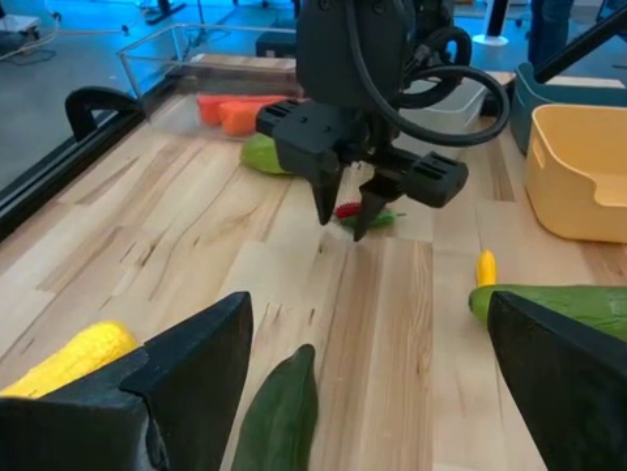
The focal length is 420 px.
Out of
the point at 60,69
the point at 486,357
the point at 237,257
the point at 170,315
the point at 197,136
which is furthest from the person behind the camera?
the point at 60,69

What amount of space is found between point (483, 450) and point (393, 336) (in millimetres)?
95

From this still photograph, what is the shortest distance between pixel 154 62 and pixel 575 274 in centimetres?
57.4

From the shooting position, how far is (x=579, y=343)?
0.073 metres

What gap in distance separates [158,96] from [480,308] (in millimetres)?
540

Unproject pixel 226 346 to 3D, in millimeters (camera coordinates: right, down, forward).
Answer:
(-18, 23, 88)

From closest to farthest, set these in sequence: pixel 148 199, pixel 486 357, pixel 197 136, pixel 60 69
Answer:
pixel 486 357, pixel 148 199, pixel 197 136, pixel 60 69

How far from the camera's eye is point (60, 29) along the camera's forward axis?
3894 millimetres

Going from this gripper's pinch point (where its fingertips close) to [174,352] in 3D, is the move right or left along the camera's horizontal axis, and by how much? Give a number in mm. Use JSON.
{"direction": "left", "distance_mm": 39}

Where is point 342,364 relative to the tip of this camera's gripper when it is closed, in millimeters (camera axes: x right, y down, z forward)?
(6, 71, 189)

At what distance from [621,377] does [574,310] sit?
0.263 metres

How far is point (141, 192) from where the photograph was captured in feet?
1.541

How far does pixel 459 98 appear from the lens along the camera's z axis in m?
0.534

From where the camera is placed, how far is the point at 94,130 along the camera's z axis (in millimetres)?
558

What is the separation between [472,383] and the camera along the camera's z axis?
0.282 m

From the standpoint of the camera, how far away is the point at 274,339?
316 millimetres

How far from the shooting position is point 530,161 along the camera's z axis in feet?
1.383

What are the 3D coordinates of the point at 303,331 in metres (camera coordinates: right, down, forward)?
(-0.007, 0.073, 0.320)

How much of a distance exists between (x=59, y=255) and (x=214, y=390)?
37.6 centimetres

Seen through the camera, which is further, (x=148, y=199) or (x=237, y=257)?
(x=148, y=199)

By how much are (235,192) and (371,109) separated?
0.844 feet

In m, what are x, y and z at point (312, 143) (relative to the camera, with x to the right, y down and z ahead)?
(0.000, -0.060, 0.275)

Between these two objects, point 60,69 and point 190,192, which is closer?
point 190,192

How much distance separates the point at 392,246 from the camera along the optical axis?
391 millimetres

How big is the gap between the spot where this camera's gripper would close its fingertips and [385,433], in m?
0.184

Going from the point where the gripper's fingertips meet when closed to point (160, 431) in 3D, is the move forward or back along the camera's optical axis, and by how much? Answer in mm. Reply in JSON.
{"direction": "back", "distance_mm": 46}

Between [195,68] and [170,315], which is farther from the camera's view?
[195,68]
